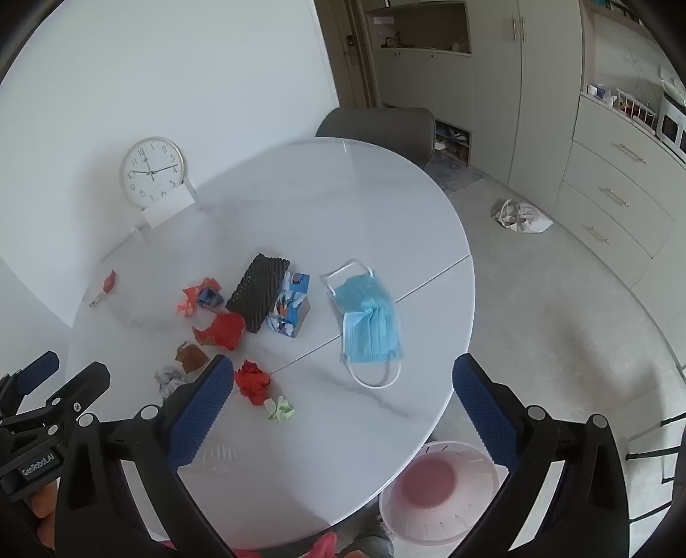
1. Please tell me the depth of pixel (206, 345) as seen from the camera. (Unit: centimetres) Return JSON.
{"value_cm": 42.6}
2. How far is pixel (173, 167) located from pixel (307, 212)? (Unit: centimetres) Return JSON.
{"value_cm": 54.4}
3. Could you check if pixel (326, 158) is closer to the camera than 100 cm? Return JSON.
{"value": true}
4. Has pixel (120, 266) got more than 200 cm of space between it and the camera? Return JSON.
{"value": false}
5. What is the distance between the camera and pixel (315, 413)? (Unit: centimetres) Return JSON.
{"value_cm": 32.6}
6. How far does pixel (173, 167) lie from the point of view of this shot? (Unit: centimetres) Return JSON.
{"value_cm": 69.6}
